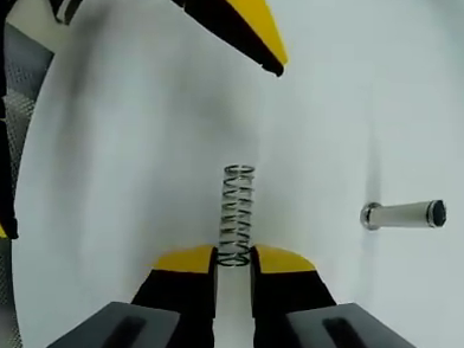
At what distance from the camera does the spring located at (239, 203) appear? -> 12.5 cm.
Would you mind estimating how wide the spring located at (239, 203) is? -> 1.6 cm.
